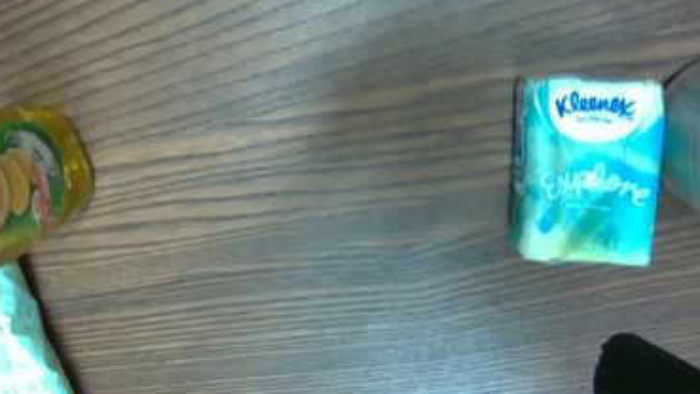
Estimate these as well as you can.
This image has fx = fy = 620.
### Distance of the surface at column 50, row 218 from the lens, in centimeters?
27 cm.

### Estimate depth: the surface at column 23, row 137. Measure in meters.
0.26 m.

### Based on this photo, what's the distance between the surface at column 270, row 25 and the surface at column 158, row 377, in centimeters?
19 cm.

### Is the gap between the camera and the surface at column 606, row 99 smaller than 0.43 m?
Yes.

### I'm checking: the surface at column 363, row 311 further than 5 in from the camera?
Yes.

